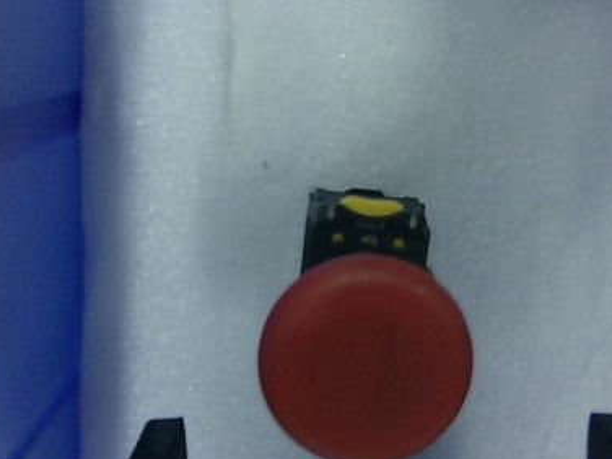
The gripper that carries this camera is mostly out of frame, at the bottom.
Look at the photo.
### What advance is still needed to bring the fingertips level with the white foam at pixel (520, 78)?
It's 51 millimeters.

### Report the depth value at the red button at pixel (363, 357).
Roughly 131 millimeters from the viewpoint.

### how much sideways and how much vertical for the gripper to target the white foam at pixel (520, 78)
Jog 40 millimeters right and 77 millimeters up.

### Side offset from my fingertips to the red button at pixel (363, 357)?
About 5 millimeters left, I think.

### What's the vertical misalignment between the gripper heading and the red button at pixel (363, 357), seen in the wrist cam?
You need 29 millimeters up.

